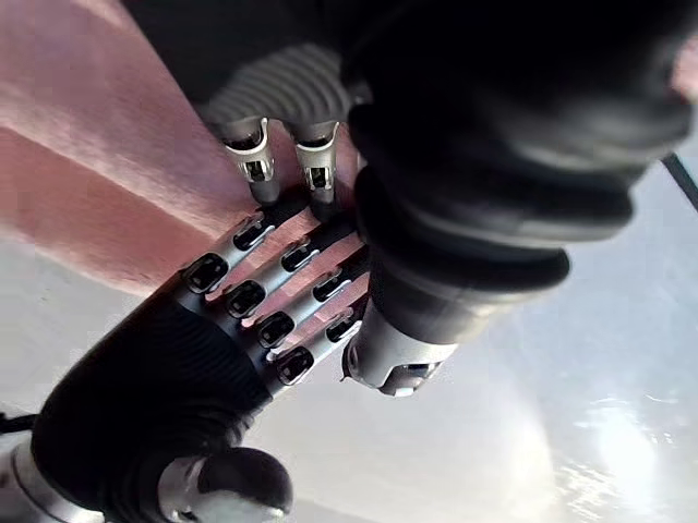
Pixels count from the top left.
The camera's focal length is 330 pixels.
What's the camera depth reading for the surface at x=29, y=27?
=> About 14.6 centimeters
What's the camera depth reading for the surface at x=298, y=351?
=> About 15.2 centimeters
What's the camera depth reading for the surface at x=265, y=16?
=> About 8.3 centimeters
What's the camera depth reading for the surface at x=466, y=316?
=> About 6.3 centimeters
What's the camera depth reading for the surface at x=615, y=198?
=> About 6.8 centimeters
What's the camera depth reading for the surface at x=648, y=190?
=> About 15.8 centimeters
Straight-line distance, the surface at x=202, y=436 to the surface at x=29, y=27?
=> About 19.6 centimeters
